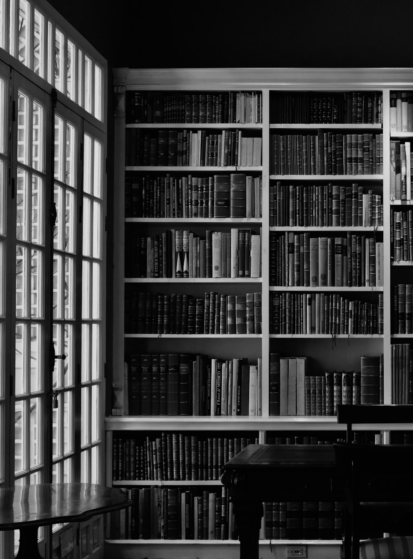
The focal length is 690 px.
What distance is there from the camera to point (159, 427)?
159 inches

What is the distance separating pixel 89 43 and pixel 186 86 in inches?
27.8

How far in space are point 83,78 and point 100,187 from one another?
0.62 meters

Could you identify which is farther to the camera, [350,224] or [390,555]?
[350,224]

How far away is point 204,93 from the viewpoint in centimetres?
444

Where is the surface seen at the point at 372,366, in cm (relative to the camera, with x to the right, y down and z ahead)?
(100, 53, 418)

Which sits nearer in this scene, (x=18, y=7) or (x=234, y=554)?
(x=18, y=7)

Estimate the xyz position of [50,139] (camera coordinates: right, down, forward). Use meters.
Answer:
(-0.74, -0.66, 3.26)

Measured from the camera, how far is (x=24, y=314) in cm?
299

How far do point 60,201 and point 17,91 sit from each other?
0.67m

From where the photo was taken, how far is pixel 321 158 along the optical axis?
4.25m

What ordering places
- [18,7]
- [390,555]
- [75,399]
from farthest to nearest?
[75,399] > [18,7] > [390,555]

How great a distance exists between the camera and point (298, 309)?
166 inches

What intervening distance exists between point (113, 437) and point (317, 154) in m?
2.12

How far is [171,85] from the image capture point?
426 cm

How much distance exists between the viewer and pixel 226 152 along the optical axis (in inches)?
168

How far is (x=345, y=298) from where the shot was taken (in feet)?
14.3

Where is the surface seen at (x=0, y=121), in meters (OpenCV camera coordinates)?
(-0.83, -0.64, 2.79)

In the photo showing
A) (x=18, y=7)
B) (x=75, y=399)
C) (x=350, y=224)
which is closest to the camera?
(x=18, y=7)

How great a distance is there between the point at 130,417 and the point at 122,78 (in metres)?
2.05

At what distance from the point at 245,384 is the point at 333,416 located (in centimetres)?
55

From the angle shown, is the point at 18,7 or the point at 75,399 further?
the point at 75,399

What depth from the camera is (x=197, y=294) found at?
4508mm
